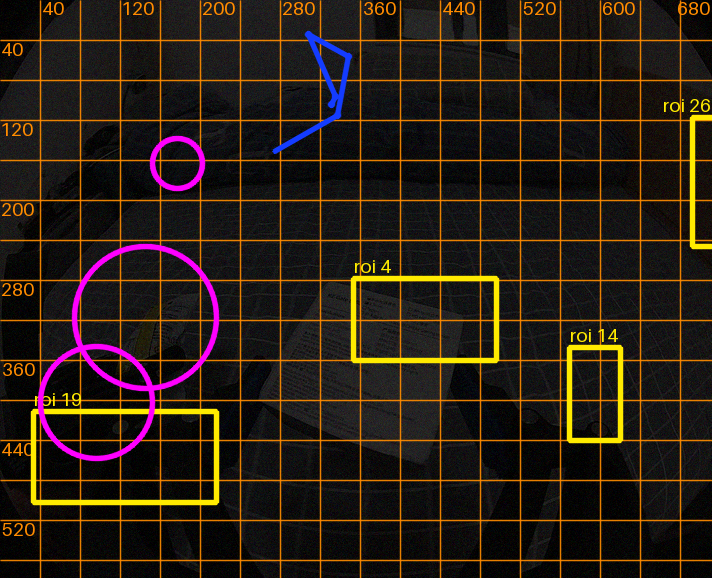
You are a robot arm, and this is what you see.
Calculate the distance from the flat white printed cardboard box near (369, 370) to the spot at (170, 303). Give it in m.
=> 0.201 m
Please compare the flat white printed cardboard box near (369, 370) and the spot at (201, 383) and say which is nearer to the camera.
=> the flat white printed cardboard box near (369, 370)
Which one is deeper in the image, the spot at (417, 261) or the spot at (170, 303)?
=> the spot at (417, 261)
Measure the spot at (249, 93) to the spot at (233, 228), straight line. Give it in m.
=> 0.816 m
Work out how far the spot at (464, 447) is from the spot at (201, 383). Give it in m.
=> 0.273 m
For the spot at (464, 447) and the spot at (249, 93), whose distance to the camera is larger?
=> the spot at (249, 93)
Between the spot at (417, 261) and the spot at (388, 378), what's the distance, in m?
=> 0.320 m
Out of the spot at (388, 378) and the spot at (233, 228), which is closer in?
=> the spot at (388, 378)
